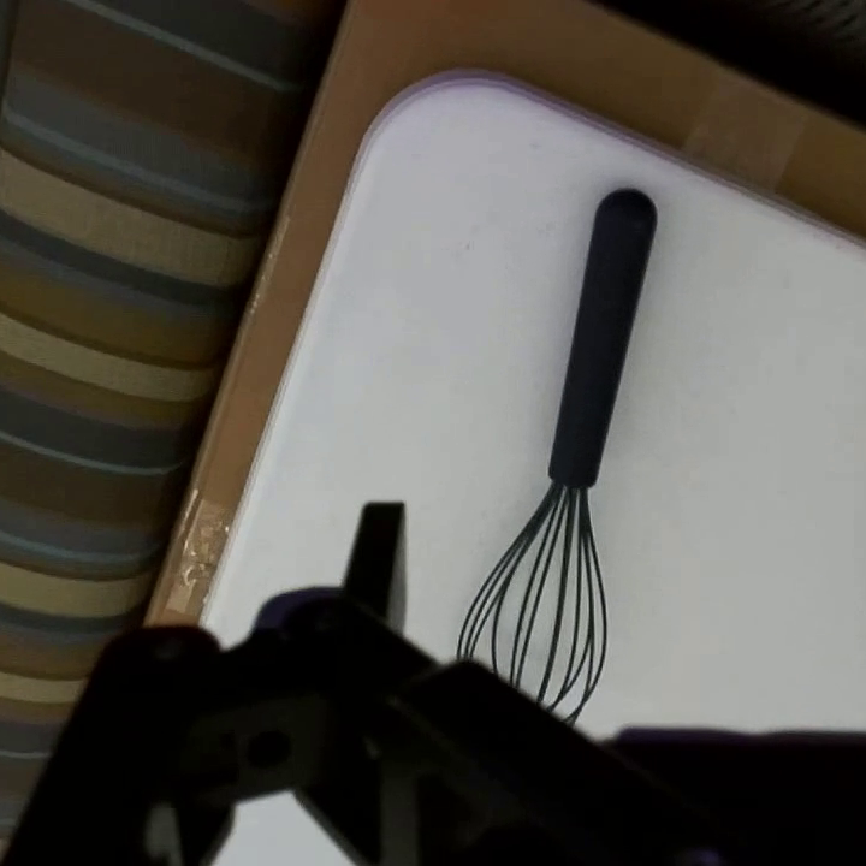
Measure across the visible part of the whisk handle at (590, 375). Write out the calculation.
Physical size ≈ 13.0 cm
Opposite edges: (566, 483), (632, 189)
Size in pixels = sqrt((632 - 566)^2 + (483 - 189)^2) = 301 px
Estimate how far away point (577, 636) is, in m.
0.454
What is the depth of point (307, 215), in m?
0.389
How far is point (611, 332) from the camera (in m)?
0.364
